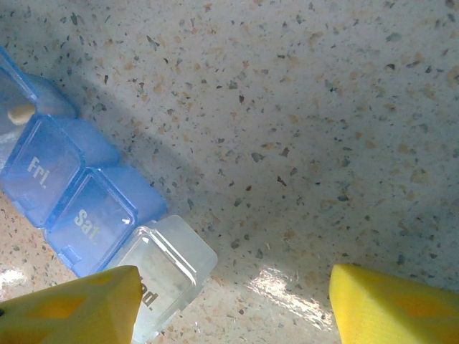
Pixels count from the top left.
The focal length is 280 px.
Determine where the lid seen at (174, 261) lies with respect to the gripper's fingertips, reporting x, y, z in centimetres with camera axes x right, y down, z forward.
(-2.0, -0.5, 0.2)
